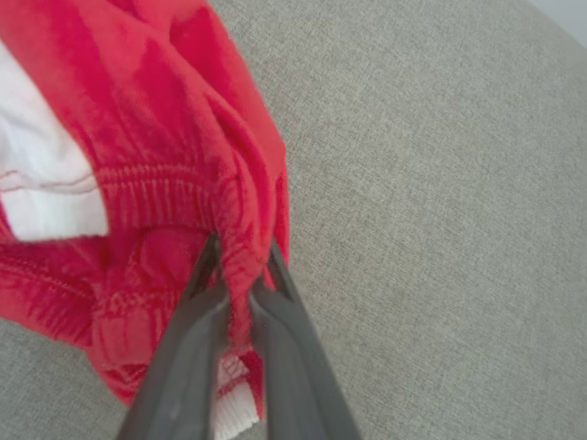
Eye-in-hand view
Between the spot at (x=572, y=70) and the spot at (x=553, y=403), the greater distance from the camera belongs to the spot at (x=572, y=70).
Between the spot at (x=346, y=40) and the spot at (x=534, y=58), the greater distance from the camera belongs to the spot at (x=534, y=58).
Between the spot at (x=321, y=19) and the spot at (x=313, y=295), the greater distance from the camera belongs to the spot at (x=321, y=19).
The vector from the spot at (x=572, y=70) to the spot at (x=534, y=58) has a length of 4.5 centimeters.
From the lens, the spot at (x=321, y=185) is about 16.6 centimeters away.
